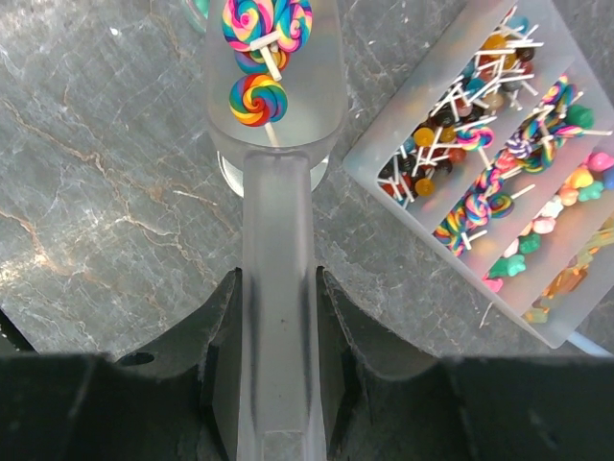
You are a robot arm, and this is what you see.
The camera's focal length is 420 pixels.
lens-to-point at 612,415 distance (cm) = 3
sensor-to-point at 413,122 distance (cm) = 29
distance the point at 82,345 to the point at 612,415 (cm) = 35
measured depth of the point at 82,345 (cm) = 31
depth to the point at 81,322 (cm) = 31
